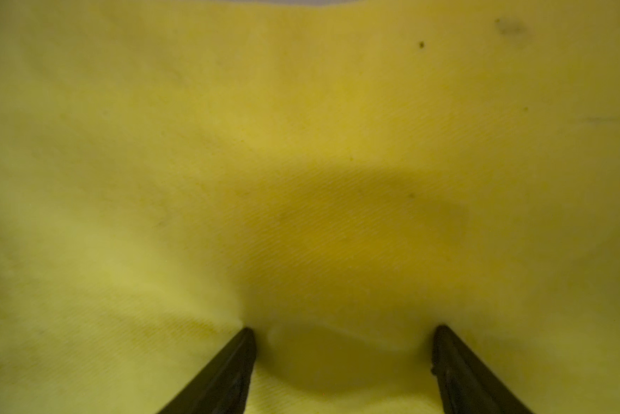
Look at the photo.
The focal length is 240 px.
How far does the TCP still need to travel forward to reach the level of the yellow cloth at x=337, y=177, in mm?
For the fingertips to be even with the yellow cloth at x=337, y=177, the arm must advance 21 millimeters.
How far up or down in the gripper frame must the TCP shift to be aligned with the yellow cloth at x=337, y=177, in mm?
The TCP, moving up or down in the gripper's frame to center on the yellow cloth at x=337, y=177, needs to go 57 millimeters up.
